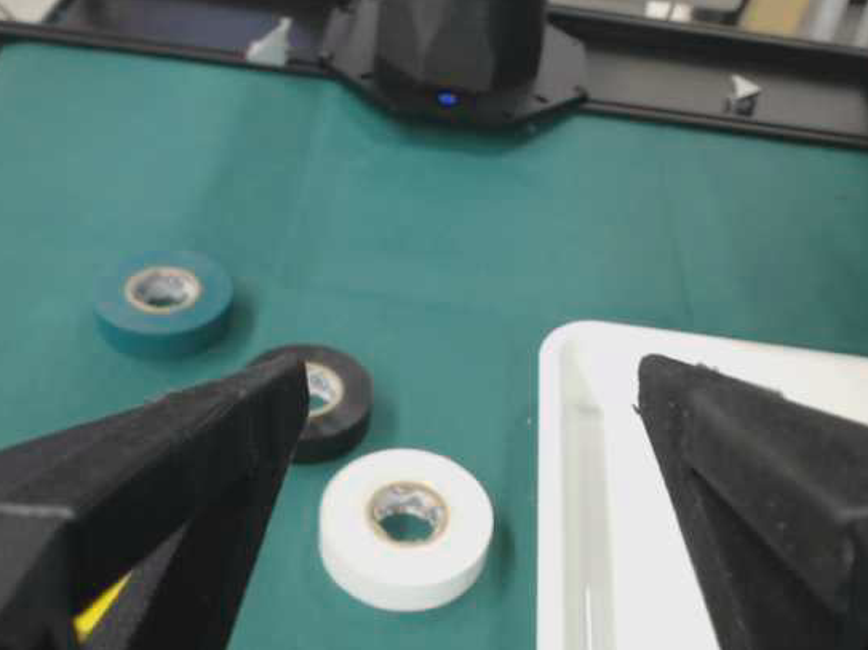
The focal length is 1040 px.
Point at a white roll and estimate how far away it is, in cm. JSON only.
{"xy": [352, 534], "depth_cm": 44.2}
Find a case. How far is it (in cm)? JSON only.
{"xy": [553, 424], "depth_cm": 47.9}
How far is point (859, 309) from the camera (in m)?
0.660
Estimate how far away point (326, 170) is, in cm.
69.0
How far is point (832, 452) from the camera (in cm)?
10.3
